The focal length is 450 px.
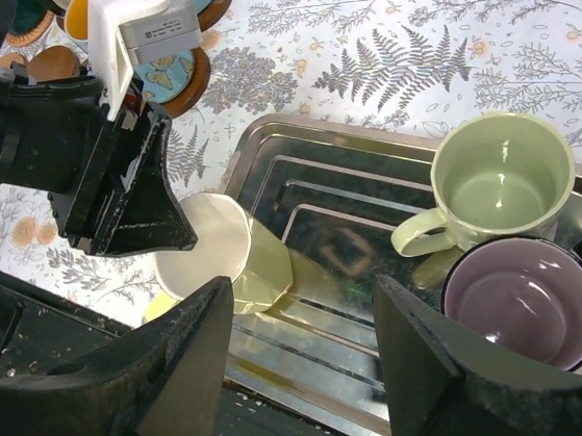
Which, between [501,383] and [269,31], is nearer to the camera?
[501,383]

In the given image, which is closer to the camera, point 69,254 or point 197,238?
point 197,238

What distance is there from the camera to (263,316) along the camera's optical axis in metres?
0.414

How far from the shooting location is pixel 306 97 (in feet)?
1.576

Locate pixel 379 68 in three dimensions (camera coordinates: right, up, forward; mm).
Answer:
(90, 152, 460)

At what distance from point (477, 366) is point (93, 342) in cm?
48.1

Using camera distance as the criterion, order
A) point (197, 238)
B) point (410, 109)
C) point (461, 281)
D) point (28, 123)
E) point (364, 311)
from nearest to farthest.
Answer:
point (28, 123), point (461, 281), point (197, 238), point (364, 311), point (410, 109)

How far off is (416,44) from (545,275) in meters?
0.268

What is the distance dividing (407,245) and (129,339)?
0.256m

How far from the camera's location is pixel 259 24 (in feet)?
1.776

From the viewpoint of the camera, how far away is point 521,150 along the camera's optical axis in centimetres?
32.5

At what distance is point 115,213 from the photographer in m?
0.263

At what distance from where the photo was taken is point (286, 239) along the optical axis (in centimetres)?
43.1

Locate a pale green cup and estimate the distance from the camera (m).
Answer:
[499, 180], 0.366 m

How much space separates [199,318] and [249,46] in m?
0.488

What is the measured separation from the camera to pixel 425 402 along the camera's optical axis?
84 millimetres

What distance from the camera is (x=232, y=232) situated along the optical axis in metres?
0.348

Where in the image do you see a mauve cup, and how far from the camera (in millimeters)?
(530, 300), 329 millimeters

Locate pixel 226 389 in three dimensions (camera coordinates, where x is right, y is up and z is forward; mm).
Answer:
(-58, -155, 403)
